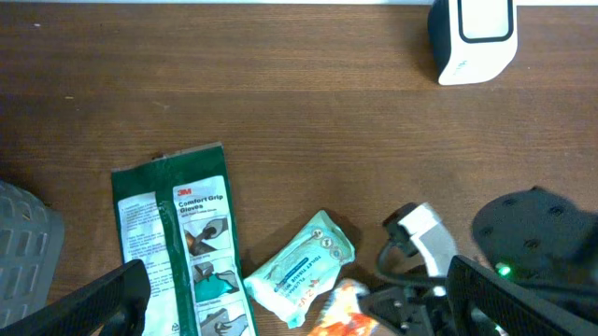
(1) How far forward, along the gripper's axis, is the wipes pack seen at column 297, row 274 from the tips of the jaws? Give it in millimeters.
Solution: 167
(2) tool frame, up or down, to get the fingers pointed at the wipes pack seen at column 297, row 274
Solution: down
